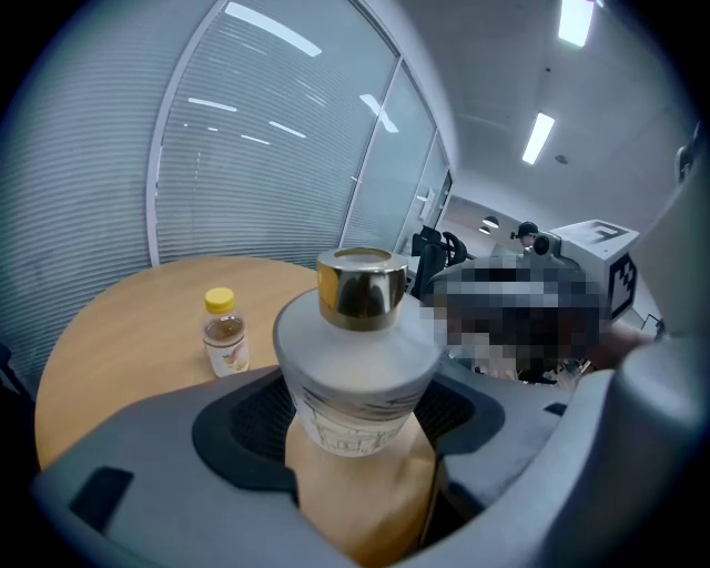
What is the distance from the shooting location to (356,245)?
145.1 centimetres

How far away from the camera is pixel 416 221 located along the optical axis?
228.8cm

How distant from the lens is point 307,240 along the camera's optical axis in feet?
3.358

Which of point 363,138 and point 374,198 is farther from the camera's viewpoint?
point 374,198

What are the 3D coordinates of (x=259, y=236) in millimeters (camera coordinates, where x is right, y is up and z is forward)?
(-483, 241, 763)

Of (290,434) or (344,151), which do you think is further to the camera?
(344,151)

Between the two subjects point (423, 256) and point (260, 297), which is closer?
point (260, 297)

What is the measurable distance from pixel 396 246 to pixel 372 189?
1.044 meters

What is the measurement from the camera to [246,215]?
664 millimetres

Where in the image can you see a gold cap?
(359, 290)

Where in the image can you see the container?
[355, 355]

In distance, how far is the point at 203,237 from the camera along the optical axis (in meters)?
0.552

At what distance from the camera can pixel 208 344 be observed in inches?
7.45

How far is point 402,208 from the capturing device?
1770 mm

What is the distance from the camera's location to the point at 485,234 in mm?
3959

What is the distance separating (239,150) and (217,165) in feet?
0.349

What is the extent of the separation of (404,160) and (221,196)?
1.544m

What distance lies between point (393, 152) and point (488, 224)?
4.338 m

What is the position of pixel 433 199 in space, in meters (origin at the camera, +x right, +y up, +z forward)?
(1.284, 1.403, 2.434)
